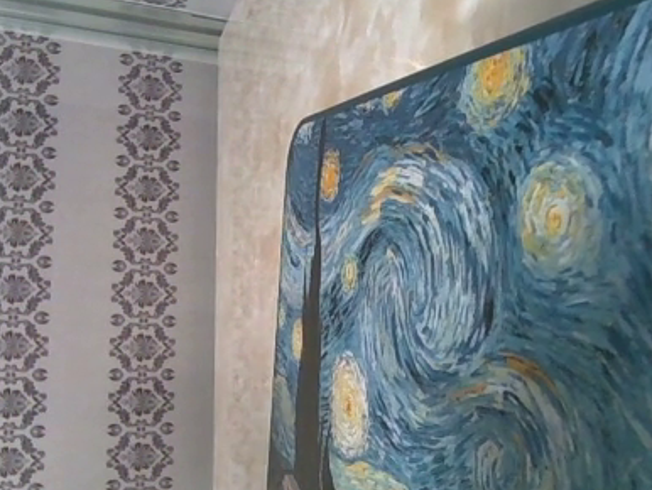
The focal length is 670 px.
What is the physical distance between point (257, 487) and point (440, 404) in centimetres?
43.5

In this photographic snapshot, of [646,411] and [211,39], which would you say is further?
[211,39]

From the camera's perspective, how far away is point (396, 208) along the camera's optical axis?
12.4 cm

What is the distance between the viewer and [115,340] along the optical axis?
0.722m

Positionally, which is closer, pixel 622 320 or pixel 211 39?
pixel 622 320

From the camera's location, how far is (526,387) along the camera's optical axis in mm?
84

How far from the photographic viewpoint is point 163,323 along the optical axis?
742 mm

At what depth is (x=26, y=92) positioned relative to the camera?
2.414 feet

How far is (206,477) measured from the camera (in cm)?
72.6

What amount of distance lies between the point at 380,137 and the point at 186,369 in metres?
0.652

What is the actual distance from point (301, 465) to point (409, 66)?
0.631 ft

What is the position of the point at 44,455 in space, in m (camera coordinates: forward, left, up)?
(0.677, 0.294, -0.220)

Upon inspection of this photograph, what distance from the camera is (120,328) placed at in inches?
28.61

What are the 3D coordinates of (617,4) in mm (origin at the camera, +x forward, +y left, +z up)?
(76, -33, 27)

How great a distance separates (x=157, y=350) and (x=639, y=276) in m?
0.711

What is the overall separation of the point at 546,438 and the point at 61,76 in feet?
2.530

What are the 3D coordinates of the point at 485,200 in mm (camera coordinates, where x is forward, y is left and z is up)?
(97, -23, 6)

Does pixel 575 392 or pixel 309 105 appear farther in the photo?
pixel 309 105

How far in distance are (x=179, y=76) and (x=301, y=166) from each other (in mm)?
662

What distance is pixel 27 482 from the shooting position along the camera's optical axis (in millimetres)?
667

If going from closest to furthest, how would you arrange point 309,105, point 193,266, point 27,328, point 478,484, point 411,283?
point 478,484
point 411,283
point 309,105
point 27,328
point 193,266

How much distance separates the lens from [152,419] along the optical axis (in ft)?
2.360

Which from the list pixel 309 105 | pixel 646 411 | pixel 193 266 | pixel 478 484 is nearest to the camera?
pixel 646 411
